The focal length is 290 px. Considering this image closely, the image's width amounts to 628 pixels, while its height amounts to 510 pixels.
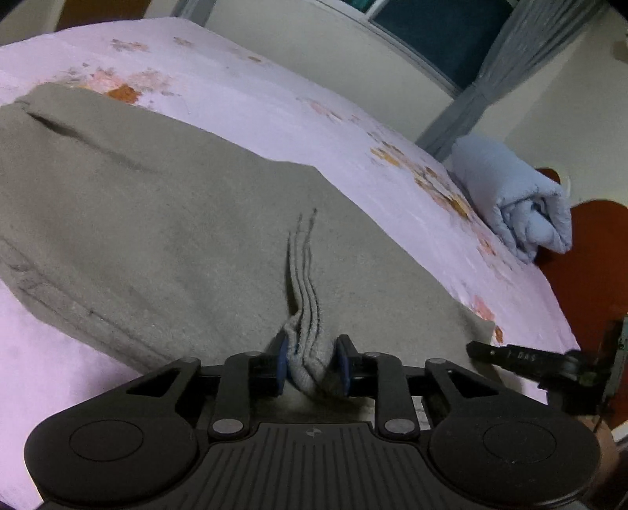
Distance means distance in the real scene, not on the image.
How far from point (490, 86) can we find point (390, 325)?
1869 mm

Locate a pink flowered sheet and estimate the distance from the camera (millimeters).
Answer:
(298, 118), 493 millimeters

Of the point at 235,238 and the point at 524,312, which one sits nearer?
the point at 235,238

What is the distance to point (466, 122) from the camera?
57.07 inches

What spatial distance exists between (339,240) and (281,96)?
1.573 feet

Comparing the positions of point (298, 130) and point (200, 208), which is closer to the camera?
point (200, 208)

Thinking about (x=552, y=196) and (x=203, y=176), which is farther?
(x=552, y=196)

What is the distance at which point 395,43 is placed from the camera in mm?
1253

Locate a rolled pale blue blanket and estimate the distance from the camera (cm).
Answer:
(514,196), 80.5 cm

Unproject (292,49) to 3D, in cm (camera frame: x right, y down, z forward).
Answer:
(-12.2, -121.8, 126.1)

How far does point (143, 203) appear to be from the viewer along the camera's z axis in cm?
14.7

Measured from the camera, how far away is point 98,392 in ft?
0.310

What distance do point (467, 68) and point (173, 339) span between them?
2071mm

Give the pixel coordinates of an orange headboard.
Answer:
[589,251]

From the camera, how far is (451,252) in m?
0.471

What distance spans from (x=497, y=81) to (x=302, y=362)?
1.960 meters

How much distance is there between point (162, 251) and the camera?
138mm

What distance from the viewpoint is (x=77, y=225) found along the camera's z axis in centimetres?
11.2

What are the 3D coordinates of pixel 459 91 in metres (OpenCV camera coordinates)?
(0.908, -1.145, 1.432)

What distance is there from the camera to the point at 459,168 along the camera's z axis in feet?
3.738
